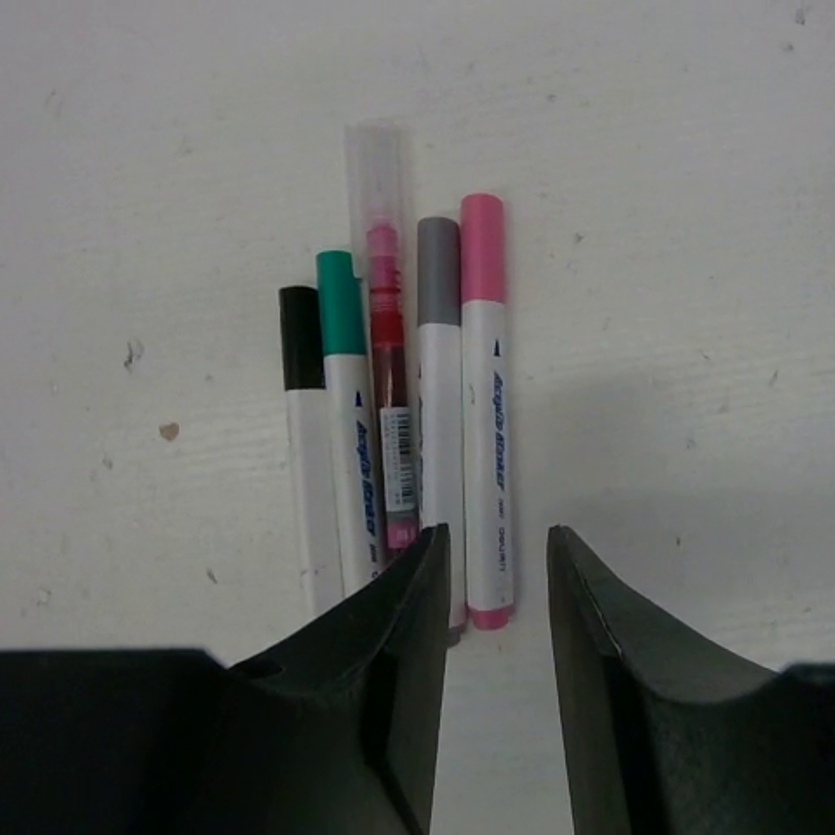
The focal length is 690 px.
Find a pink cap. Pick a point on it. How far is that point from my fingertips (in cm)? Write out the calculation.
Where the fingertips would meet: at (496, 511), depth: about 14.9 cm
Pink cap: at (482, 209), depth: about 19.1 cm
Forward = object depth - fingertip depth = 19.1 - 14.9 = 4.2 cm
Right of the fingertips: about -0.4 cm
Down from the fingertips: about -7.9 cm
Straight-line distance = sqrt(forward^2 + right^2 + down^2) = sqrt(4.2^2 + (-0.4)^2 + (-7.9)^2) = 9.0 cm
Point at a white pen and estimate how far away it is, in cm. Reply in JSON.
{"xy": [440, 261], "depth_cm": 19.3}
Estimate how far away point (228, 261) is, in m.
0.209
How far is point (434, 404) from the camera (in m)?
0.198
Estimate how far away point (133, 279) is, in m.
0.213
